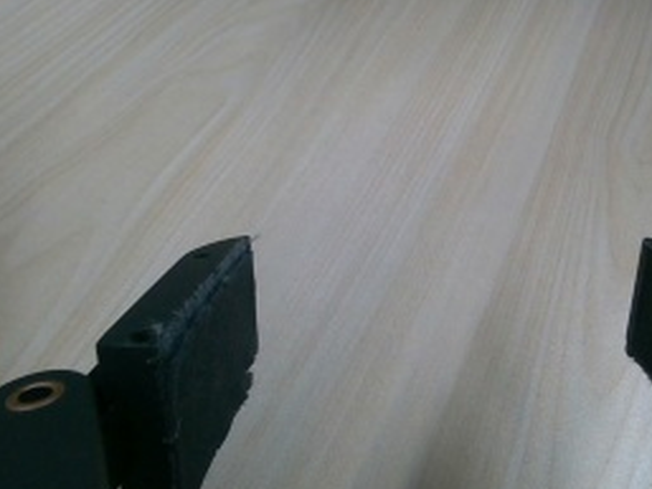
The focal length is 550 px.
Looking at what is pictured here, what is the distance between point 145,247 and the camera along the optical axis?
190 millimetres

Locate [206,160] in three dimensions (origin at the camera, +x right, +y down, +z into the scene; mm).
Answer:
(-43, -31, 210)

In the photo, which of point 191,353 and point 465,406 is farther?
point 465,406

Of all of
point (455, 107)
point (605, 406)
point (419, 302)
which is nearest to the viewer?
point (605, 406)

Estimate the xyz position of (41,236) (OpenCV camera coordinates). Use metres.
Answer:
(-0.093, -0.003, 0.196)

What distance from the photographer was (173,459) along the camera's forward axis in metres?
0.072

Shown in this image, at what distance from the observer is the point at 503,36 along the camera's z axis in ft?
0.779

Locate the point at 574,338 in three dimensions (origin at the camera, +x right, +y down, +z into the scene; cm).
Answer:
(7.5, 2.8, 15.7)

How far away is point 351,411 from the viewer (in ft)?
0.502

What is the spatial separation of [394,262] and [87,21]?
189 mm

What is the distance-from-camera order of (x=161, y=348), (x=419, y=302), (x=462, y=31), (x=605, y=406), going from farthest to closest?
(x=462, y=31), (x=419, y=302), (x=605, y=406), (x=161, y=348)

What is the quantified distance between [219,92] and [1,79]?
9.2 cm

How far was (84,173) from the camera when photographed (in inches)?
8.31

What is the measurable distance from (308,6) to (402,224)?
13.2 centimetres

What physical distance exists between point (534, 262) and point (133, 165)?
0.147 m

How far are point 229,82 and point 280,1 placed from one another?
59mm

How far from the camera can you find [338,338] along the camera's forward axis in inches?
6.51

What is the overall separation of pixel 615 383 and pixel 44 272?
17.9cm

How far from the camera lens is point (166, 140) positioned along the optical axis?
217mm

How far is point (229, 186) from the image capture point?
20.2 centimetres

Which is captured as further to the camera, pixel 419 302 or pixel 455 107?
pixel 455 107

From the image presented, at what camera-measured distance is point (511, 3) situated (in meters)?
0.250

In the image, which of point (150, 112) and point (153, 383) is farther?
point (150, 112)
